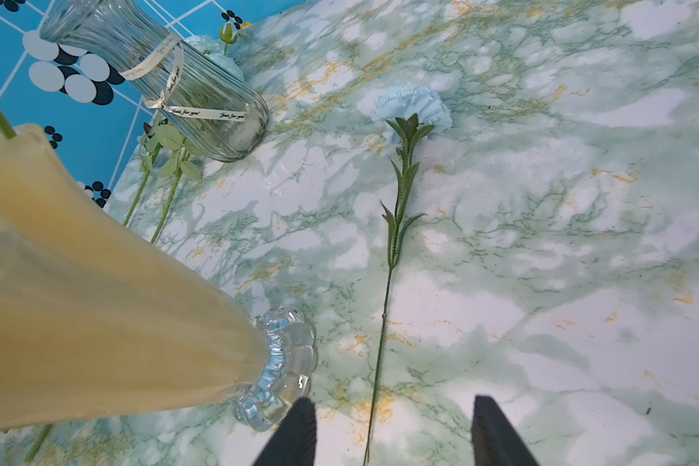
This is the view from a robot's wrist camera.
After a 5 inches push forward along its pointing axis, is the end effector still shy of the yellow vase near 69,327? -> No.
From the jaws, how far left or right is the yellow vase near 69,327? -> Seen from the wrist camera, the yellow vase near 69,327 is offset from the fingertips by 5.4 inches to the left.
